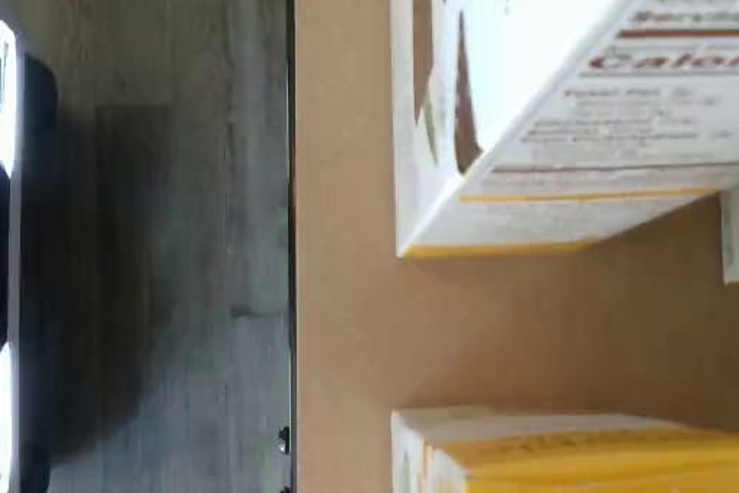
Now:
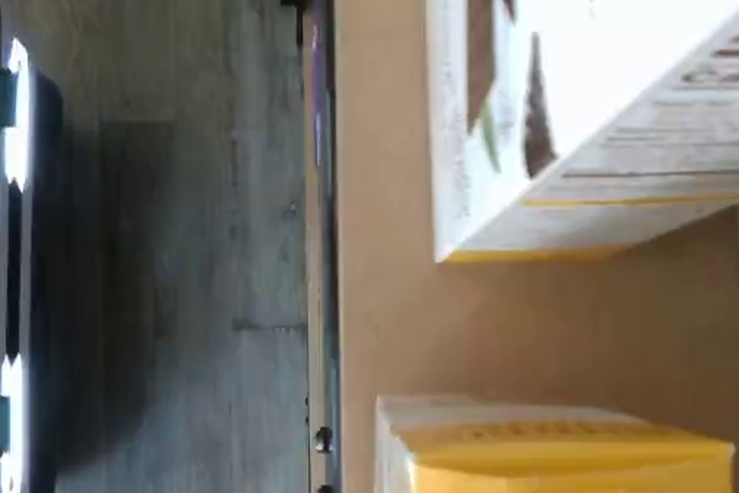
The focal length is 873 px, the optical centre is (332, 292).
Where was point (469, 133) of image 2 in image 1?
[416, 120]
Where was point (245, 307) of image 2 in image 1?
[243, 294]
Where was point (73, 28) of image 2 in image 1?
[68, 9]
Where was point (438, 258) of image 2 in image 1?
[399, 252]
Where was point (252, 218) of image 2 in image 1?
[250, 203]
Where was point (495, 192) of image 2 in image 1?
[435, 187]
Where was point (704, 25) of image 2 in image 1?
[597, 0]
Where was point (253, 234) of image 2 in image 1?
[251, 220]
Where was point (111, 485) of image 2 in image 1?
[107, 472]
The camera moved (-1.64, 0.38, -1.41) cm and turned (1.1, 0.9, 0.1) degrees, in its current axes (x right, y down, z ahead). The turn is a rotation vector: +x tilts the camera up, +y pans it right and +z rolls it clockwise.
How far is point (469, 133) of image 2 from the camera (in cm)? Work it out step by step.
In image 1: (416, 120)
Lens distortion: small
Corrected for the turn = (416, 120) rotated by (-1.1, -0.9, -0.1) degrees = (402, 137)
Parallax in x = 402 - 469 = -67 px
Pixels from centre = 402 - 332 = 70 px
Depth = (focal length · move right - pixels from centre · move ahead) / parallax = (873 · (-1.64) - 70 · (-1.41)) / (-67) = (-1431.72 - (-98.7)) / (-67) = -1333.02 / (-67) = 19.9 cm
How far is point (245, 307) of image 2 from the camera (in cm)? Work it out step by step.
In image 1: (243, 294)
Lens distortion: small
Corrected for the turn = (243, 294) rotated by (-1.1, -0.9, -0.1) degrees = (229, 311)
Parallax in x = 229 - 245 = -16 px
Pixels from centre = 229 - 332 = -103 px
Depth = (focal length · move right - pixels from centre · move ahead) / parallax = (873 · (-1.64) - (-103) · (-1.41)) / (-16) = (-1431.72 - 145.23) / (-16) = -1576.95 / (-16) = 98.6 cm
